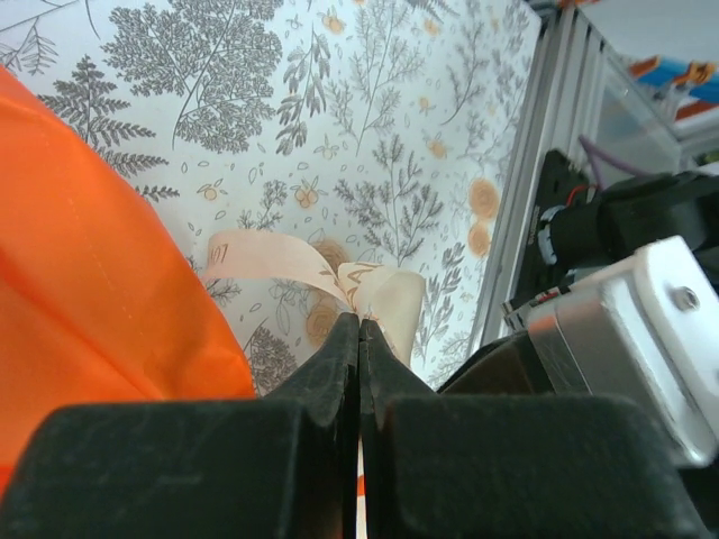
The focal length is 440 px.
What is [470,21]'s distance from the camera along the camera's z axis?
43.1 centimetres

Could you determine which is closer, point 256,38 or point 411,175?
point 256,38

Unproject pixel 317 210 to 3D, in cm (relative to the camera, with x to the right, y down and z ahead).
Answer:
(-2.7, -4.3, 31.6)

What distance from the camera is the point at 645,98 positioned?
1.995ft

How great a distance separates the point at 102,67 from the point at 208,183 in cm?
8.6

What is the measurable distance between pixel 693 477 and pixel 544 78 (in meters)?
0.502

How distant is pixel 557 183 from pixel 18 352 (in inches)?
18.45

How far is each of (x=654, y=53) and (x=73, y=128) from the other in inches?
26.14

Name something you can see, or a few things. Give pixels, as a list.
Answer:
- ribbon (376, 290)
- paper (267, 256)

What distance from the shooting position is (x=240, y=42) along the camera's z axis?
0.300 metres

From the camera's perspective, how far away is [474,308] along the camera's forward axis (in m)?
0.387

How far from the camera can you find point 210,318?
0.206 m

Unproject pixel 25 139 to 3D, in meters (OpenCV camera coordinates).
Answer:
(-0.126, -0.050, 0.167)

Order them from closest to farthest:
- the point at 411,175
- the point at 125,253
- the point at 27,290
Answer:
the point at 27,290 → the point at 125,253 → the point at 411,175

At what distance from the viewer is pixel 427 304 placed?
1.176 feet

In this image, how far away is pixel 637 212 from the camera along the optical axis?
0.339 m

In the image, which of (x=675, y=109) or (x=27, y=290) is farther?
(x=675, y=109)

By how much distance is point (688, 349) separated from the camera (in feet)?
0.297
